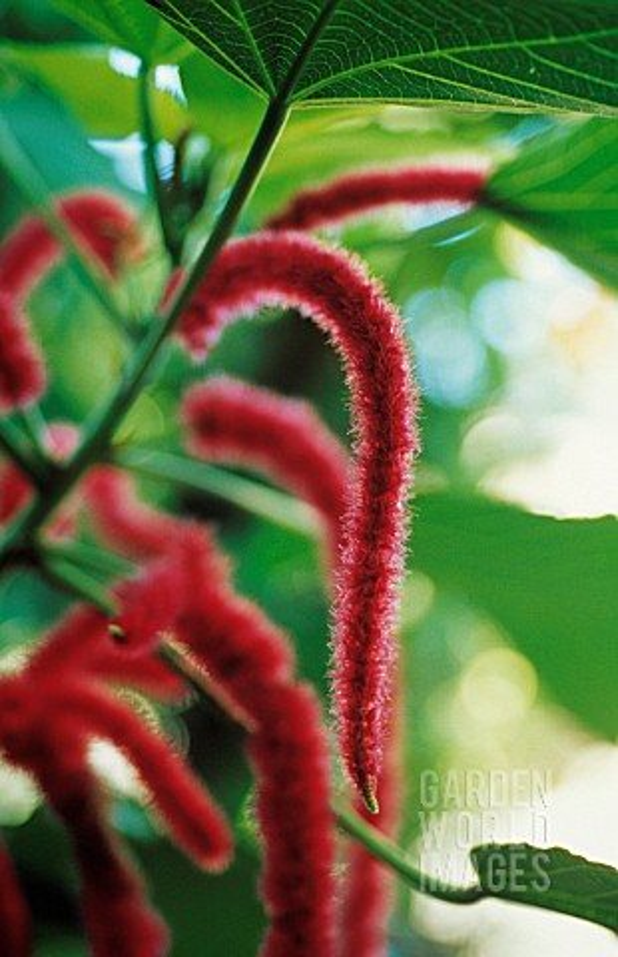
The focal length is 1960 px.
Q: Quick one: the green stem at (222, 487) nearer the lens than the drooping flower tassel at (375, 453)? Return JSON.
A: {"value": false}
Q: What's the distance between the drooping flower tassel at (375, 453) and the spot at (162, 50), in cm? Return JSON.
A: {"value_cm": 23.2}
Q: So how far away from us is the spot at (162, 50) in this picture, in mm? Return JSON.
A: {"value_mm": 640}
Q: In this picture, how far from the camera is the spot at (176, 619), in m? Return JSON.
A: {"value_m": 0.566}
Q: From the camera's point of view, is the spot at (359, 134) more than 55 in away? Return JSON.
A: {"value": false}
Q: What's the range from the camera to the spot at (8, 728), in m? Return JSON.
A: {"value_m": 0.570}
